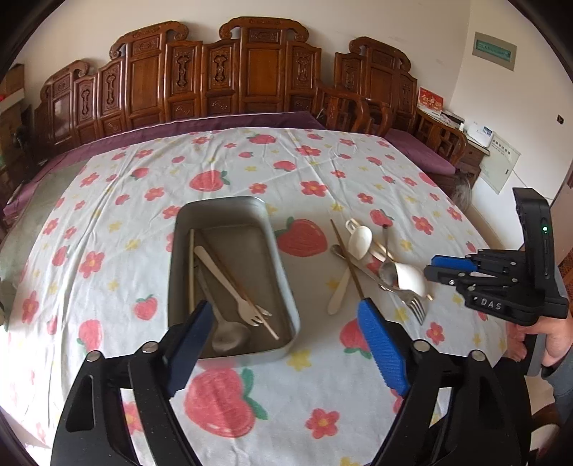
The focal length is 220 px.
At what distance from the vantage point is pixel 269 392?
0.613 ft

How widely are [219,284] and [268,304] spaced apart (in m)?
0.066

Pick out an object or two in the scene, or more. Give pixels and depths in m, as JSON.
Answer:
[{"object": "metal fork", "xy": [415, 306], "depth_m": 0.259}, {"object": "pale chopstick", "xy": [191, 269], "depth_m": 0.266}, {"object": "pale fork", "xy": [217, 272], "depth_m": 0.269}, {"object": "brown chopstick", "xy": [347, 260], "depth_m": 0.306}, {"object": "metal spoon", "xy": [229, 337], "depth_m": 0.206}]

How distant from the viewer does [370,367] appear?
0.211 meters

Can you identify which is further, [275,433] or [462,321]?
[462,321]

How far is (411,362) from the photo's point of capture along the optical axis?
6.3cm

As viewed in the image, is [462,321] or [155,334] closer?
[155,334]

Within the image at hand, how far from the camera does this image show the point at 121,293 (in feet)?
0.761

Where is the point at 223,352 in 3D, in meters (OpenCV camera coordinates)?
(-0.063, 0.108, 0.196)

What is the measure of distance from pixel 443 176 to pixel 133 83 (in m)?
1.897

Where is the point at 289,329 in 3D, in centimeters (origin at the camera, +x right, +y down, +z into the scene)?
(0.4, 9.5, 23.3)

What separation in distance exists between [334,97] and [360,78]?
47.0cm

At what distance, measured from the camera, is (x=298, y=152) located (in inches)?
20.93

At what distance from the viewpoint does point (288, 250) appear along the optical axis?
1.029ft

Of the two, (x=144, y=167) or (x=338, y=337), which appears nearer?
(x=338, y=337)

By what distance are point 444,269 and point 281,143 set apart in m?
0.514

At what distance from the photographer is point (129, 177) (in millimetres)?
405

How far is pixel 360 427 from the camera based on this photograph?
162 mm
